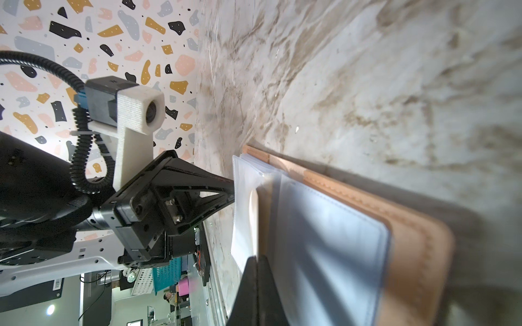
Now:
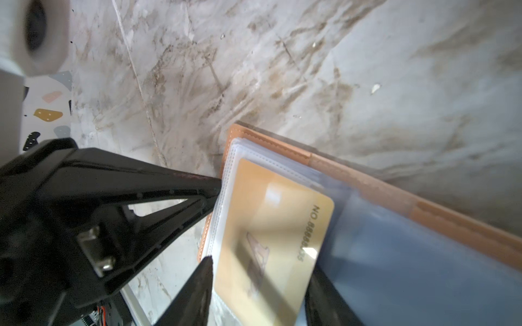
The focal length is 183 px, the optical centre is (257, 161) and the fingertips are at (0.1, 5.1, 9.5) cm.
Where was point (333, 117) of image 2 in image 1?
[281, 146]
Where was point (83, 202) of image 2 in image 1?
[167, 187]
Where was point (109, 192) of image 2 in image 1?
[177, 184]
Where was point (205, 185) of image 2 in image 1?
[227, 185]
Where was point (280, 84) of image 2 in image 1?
[263, 120]
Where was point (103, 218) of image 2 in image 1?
[175, 196]
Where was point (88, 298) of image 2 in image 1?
[171, 233]
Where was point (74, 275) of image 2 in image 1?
[165, 220]
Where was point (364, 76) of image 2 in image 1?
[293, 120]
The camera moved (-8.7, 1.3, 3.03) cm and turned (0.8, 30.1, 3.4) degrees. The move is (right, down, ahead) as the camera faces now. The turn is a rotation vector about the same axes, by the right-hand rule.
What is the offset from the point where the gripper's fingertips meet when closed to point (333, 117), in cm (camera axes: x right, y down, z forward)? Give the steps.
In image 1: (281, 146)
Lens distortion: small
Corrected for the turn = (281, 146) rotated by (-0.8, -30.1, -3.4) degrees = (180, 149)
Parallax in x = 180 − 333 = -153 px
Pixels from centre = 180 − 257 = -77 px
Depth = (focal length × move right − pixels from centre × move ahead) / parallax = (183 × (-8.7) − (-77) × 3.03) / (-153) = (-1592.1 − (-233.31)) / (-153) = -1358.79 / (-153) = 8.9 cm
Right of the camera = (x − centre x) × depth / focal length = (333 − 257) × 8.9 / 183 = 3.7 cm
Down from the camera = (y − centre y) × depth / focal length = (117 − 161) × 8.9 / 183 = -2.1 cm
Offset = (right, down, depth) − fingertips = (3.7, -2.1, 8.9) − (0.1, 5.1, 9.5) = (3.6, -7.2, -0.6) cm
Between the fingers? no
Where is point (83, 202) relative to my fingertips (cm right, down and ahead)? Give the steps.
In image 1: (167, 187)
Lens distortion: small
Corrected for the turn = (167, 187) rotated by (-0.8, -30.1, -3.4) degrees = (-14, 219)
Parallax in x = -14 − 83 = -97 px
Pixels from centre = -14 − 257 = -271 px
Depth = (focal length × move right − pixels from centre × move ahead) / parallax = (183 × (-8.7) − (-271) × 3.03) / (-97) = (-1592.1 − (-821.13)) / (-97) = -770.97 / (-97) = 7.9 cm
Right of the camera = (x − centre x) × depth / focal length = (83 − 257) × 7.9 / 183 = -7.5 cm
Down from the camera = (y − centre y) × depth / focal length = (202 − 161) × 7.9 / 183 = 1.8 cm
Offset = (right, down, depth) − fingertips = (-7.5, 1.8, 7.9) − (0.1, 5.1, 9.5) = (-7.6, -3.3, -1.6) cm
Between the fingers? no
